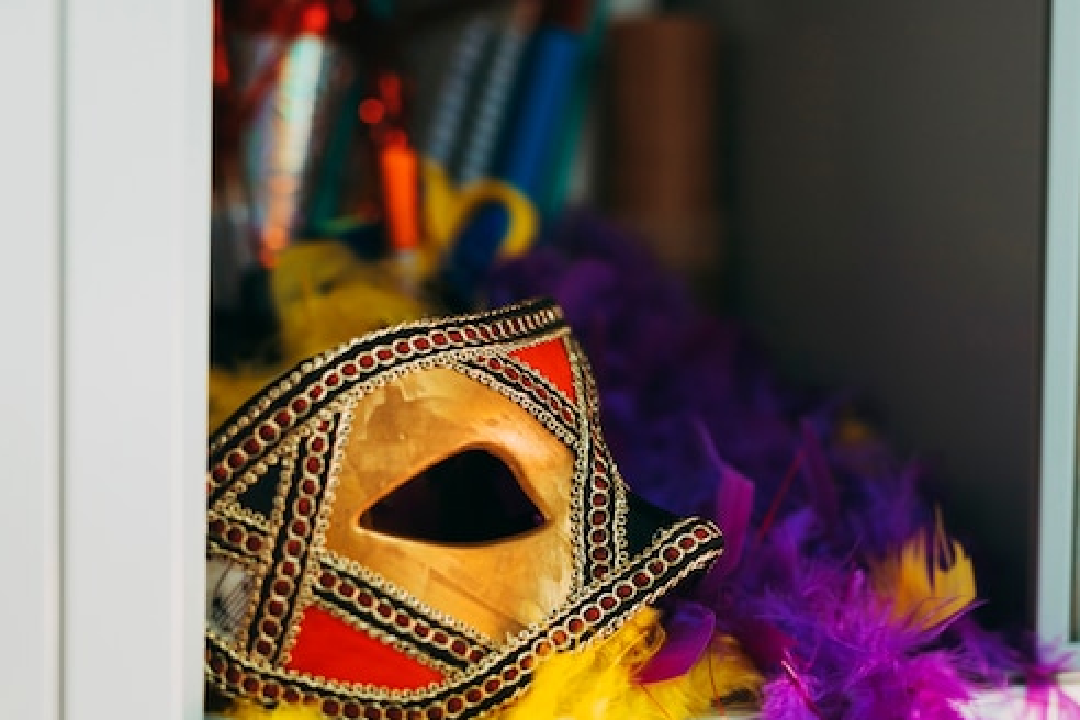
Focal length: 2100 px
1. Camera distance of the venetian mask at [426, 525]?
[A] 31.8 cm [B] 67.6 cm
B
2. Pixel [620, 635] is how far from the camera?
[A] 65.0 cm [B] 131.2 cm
A
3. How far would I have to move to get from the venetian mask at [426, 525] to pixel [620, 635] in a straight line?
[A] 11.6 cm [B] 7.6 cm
B
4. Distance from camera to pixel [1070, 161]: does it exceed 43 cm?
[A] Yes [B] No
A
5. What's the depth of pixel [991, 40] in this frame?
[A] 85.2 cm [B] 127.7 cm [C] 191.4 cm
A
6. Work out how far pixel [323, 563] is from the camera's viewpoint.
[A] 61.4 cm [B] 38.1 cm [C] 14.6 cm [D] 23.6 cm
A
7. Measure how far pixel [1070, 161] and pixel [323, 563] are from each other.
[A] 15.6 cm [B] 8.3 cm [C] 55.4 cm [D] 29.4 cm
D
